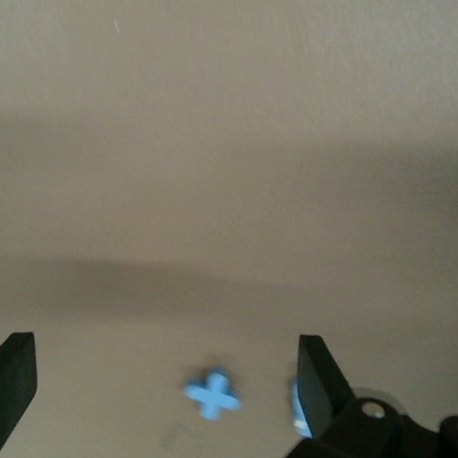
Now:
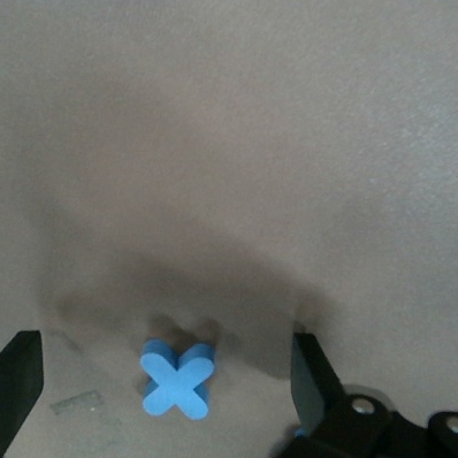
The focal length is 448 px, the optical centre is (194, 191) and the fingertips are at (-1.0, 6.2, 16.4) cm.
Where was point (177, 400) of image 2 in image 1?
[232, 418]
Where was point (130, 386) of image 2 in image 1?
[196, 413]
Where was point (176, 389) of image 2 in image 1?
[227, 410]
